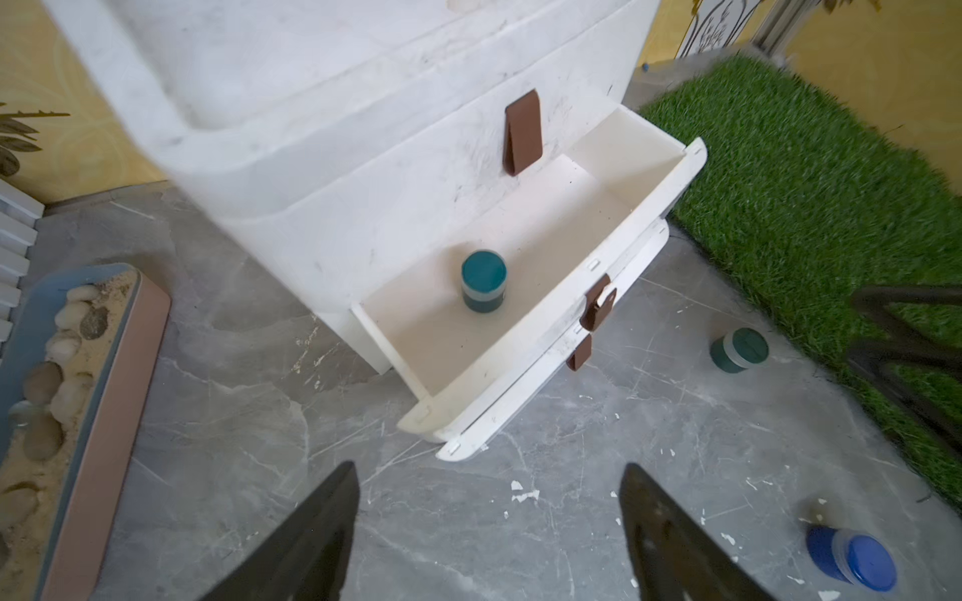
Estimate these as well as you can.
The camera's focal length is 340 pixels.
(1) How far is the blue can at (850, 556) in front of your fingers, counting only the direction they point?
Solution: 3 inches
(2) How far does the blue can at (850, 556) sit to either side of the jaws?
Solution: 10 inches right
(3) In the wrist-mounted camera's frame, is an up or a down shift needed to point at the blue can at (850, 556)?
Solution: Down
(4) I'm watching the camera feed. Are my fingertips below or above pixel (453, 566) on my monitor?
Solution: Above
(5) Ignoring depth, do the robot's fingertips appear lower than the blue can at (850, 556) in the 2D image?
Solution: No
